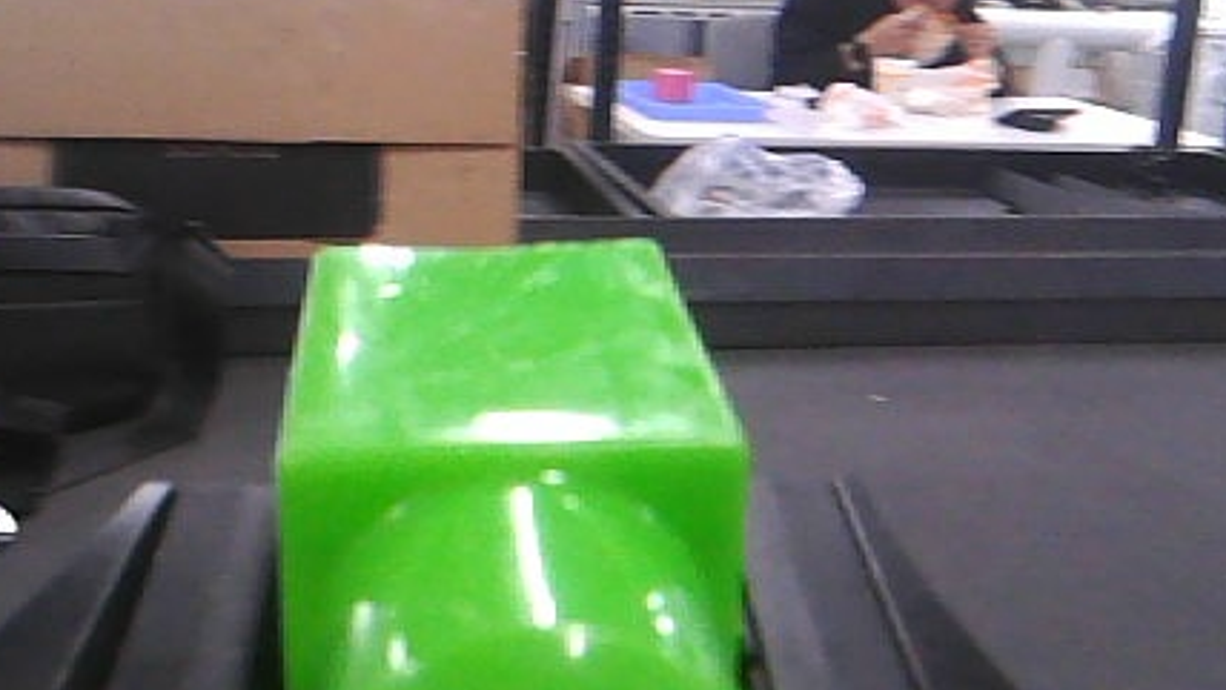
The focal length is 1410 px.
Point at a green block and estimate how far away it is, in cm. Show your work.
Pixel: (505, 407)
Edges: (282, 591), (746, 577)
Size in pixels = √((746 - 282)² + (591 - 577)²) = 464 px
True size ≈ 3.0 cm
Depth = focal length · true size / size in pixels = 1410 · 3.0 / 464 = 9.1 cm
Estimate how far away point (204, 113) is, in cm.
100.3
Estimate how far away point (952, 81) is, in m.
2.51
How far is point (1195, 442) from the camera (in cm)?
96.0
